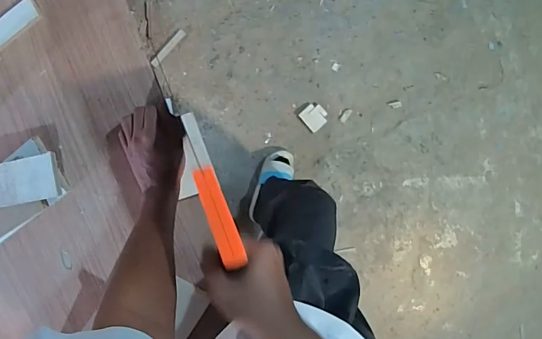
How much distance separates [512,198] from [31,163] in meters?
1.722

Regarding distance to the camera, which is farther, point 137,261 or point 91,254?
point 91,254

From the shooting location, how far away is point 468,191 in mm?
1490

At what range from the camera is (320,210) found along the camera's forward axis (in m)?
0.768

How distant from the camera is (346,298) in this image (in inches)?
20.54

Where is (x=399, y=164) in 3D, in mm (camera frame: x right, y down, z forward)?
(469, -28, 1429)

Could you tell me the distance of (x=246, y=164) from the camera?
1.377 m

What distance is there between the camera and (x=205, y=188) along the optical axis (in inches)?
15.60

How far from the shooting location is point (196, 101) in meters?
1.321

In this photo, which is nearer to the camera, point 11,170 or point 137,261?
point 137,261

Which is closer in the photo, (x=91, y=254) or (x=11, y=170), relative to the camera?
(x=11, y=170)

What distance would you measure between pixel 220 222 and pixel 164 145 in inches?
8.14

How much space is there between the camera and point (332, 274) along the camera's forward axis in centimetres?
53.6

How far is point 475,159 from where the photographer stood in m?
1.475

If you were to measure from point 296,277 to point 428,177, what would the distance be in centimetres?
111.6

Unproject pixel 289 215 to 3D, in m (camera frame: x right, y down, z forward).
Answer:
(0.038, 0.096, 0.846)

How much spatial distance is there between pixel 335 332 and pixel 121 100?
0.453 metres

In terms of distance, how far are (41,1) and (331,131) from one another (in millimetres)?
1043

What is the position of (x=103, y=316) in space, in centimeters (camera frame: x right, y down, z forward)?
(-13.9, 12.2, 30.4)

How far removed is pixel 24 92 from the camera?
1.853 ft

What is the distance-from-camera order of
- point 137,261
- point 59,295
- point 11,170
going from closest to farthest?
point 137,261 → point 11,170 → point 59,295

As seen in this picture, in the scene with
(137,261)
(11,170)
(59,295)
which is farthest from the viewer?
(59,295)

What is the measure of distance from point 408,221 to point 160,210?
1.182m
